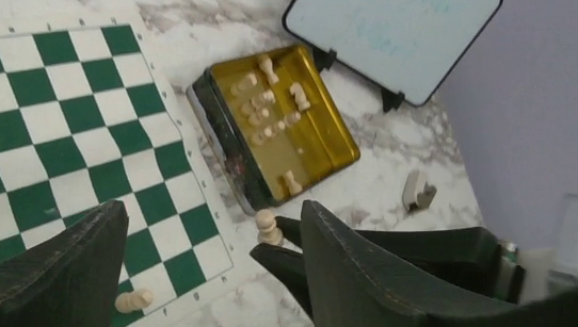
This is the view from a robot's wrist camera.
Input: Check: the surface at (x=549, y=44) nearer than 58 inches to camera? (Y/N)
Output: Y
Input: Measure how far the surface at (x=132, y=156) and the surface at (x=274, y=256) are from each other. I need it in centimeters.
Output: 24.4 centimeters
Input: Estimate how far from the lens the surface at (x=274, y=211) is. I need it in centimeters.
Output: 55.3 centimeters
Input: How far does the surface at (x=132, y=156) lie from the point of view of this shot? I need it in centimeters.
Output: 45.3 centimeters
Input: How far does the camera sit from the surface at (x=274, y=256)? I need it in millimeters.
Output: 270 millimeters
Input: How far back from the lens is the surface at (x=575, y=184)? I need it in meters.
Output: 0.788 meters
